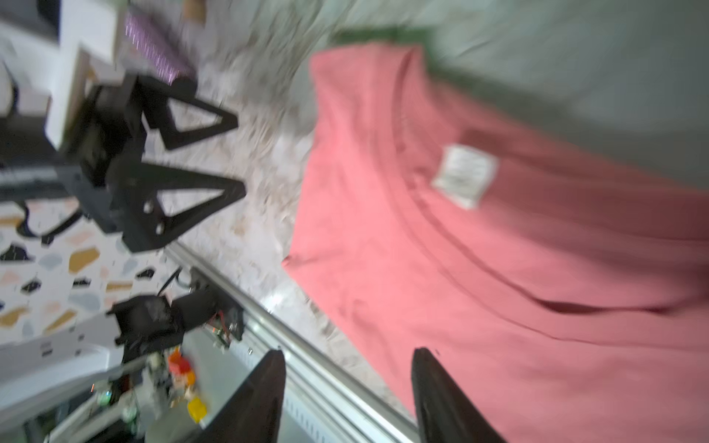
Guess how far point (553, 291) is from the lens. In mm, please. About 126 mm
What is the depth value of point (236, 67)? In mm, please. About 309 mm
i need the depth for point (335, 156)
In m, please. About 0.208 m
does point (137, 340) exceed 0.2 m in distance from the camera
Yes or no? Yes
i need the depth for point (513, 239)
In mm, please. About 131 mm
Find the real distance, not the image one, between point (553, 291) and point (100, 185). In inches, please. About 10.9 in
